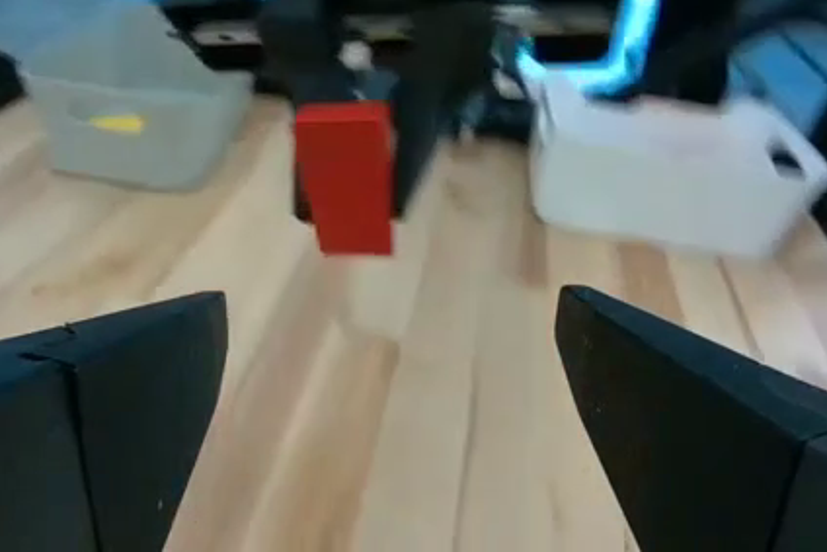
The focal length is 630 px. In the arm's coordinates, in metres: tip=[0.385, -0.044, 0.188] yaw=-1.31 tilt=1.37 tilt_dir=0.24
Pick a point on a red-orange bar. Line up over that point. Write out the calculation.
Red-orange bar: at (342, 131)
Where the gripper would land: below the picture
Error right in the picture ≈ -0.007 m
Error up in the picture ≈ 0.106 m
Picture right, in the arm's axes = (cos(yaw), sin(yaw)) = (cos(-1.31), sin(-1.31)) = (0.258, -0.966)
Picture up, in the arm's axes = (-sin(yaw), cos(yaw)) = (0.966, 0.258)
Move = error right × picture right + error up × picture up = -0.007 × (0.258, -0.966) + 0.106 × (0.966, 0.258) = (0.101, 0.034) m
Goal = tip + move = (0.385, -0.044) + (0.101, 0.034) = (0.486, -0.010) m
Length of the move = √(0.101² + 0.034²) = 0.107 m
Already lined up (within 0.02 m)? 0.107 ≥ 0.02, so no
